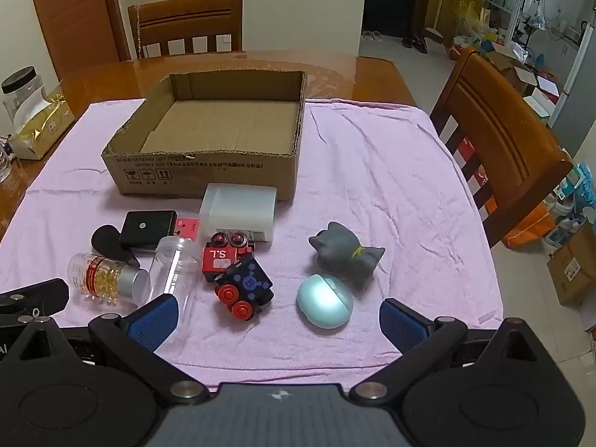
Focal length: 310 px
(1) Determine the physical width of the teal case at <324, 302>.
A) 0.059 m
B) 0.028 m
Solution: A)
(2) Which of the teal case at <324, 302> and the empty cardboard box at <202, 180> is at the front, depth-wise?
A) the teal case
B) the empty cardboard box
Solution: A)
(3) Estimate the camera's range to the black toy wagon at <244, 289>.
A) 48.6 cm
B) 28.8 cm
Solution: B)
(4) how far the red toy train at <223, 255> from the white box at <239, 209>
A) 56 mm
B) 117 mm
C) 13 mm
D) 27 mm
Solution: A)
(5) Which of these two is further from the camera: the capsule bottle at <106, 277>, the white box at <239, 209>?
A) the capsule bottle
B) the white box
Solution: B)
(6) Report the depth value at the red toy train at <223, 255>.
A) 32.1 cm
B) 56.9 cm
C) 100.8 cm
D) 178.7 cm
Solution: A)
